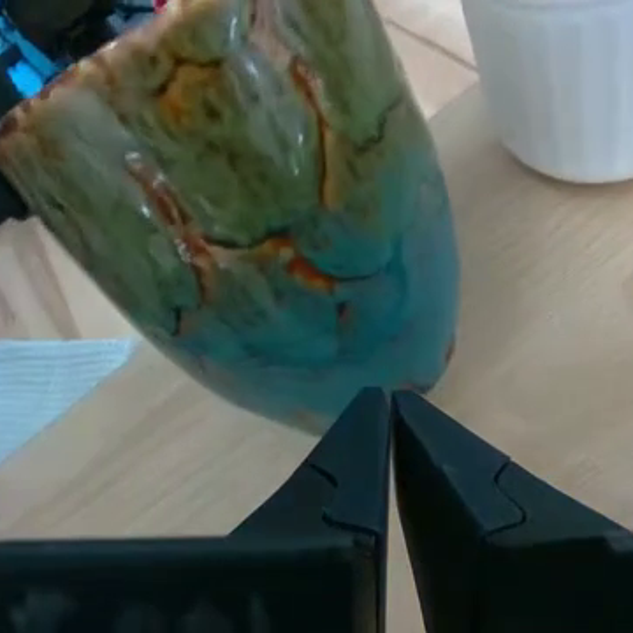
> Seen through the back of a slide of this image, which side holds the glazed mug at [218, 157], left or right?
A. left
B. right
B.
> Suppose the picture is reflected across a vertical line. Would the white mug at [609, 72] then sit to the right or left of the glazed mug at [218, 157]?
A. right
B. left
B.
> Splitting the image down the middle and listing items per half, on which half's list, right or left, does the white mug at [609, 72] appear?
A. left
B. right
B.
